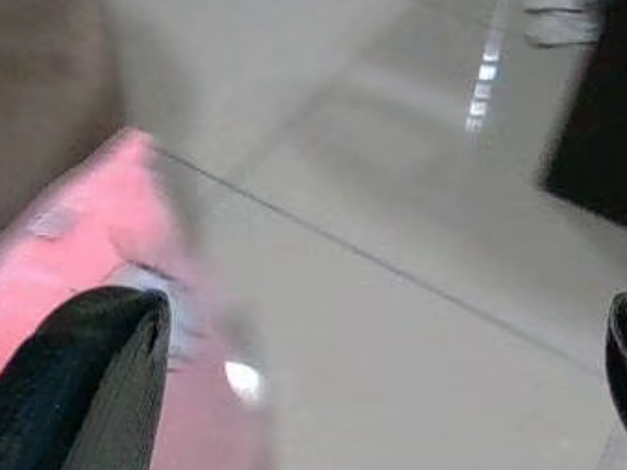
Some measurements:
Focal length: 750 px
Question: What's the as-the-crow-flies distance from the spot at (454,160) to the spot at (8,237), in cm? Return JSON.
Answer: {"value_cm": 65.9}

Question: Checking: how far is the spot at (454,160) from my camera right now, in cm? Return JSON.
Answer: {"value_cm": 102.4}

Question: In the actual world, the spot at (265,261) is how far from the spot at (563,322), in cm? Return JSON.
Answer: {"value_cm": 35.2}

